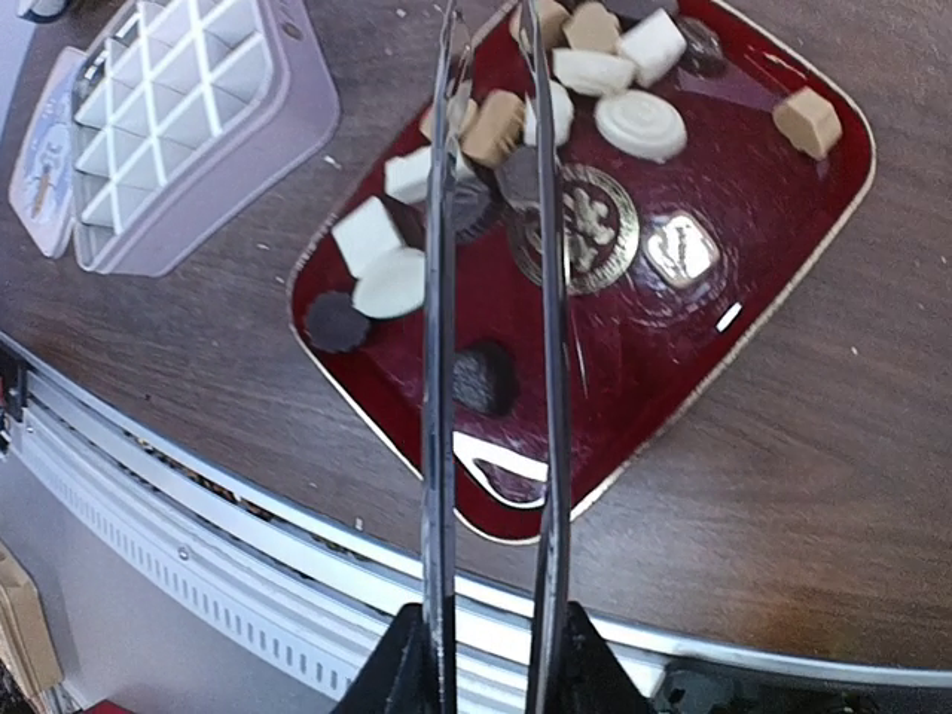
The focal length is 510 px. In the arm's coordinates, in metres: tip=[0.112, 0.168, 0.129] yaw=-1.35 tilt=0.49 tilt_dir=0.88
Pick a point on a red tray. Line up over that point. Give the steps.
Red tray: at (771, 207)
Going straight down, the gripper lands at: (578, 476)
Gap right in the image ≈ 0.083 m
Gap up in the image ≈ 0.110 m
Image right, in the arm's axes = (cos(yaw), sin(yaw)) = (cos(-1.35), sin(-1.35)) = (0.219, -0.976)
Image up, in the arm's axes = (-sin(yaw), cos(yaw)) = (0.976, 0.219)
Move = gap right × image right + gap up × image up = 0.083 × (0.219, -0.976) + 0.110 × (0.976, 0.219) = (0.126, -0.057) m
Goal = tip + move = (0.112, 0.168) + (0.126, -0.057) = (0.238, 0.111) m
Distance to move = √(0.126² + (-0.057)²) = 0.138 m
Lined up before the move (within 0.02 m)? 0.138 ≥ 0.02, so no
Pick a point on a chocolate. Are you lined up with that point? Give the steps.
Chocolate: at (705, 60)
Going straight down, the gripper lands at: (578, 476)
Gap right in the image ≈ 0.062 m
Gap up in the image ≈ 0.175 m
Image right, in the arm's axes = (cos(yaw), sin(yaw)) = (cos(-1.35), sin(-1.35)) = (0.219, -0.976)
Image up, in the arm's axes = (-sin(yaw), cos(yaw)) = (0.976, 0.219)
Move = gap right × image right + gap up × image up = 0.062 × (0.219, -0.976) + 0.175 × (0.976, 0.219) = (0.184, -0.022) m
Goal = tip + move = (0.112, 0.168) + (0.184, -0.022) = (0.296, 0.146) m
Distance to move = √(0.184² + (-0.022)²) = 0.185 m
Lined up (within 0.02 m)? 0.185 ≥ 0.02, so no
